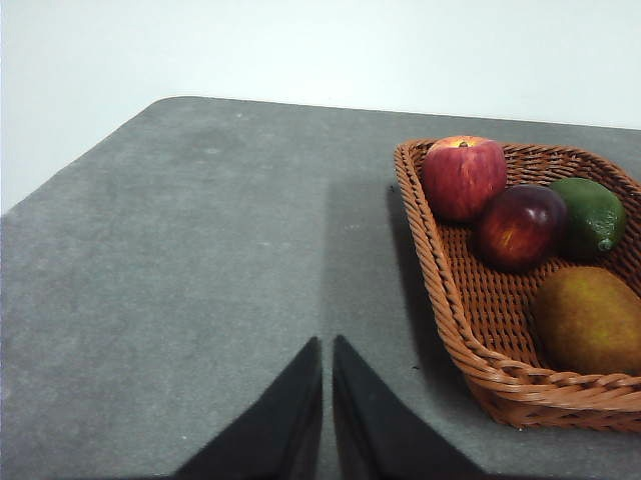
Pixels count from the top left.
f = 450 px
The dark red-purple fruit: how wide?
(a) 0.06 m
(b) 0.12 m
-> (a)
